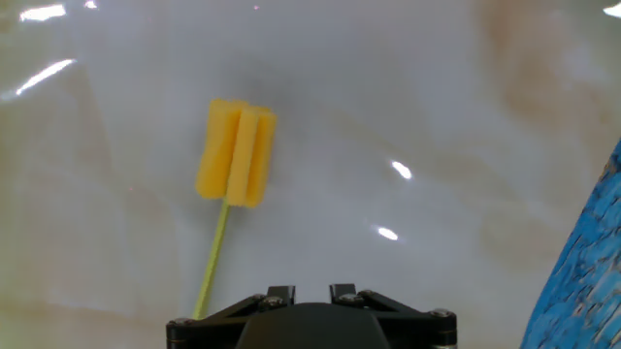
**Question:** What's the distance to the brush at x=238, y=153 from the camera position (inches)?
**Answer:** 12.0 in

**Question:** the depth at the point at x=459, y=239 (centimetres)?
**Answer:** 36.8 cm

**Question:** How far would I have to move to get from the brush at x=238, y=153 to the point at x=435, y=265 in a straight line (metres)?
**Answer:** 0.189 m

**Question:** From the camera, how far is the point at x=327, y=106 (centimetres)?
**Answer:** 35.1 cm

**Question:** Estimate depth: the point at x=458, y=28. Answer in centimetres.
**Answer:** 35.3 cm

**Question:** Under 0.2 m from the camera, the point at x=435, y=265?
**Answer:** no

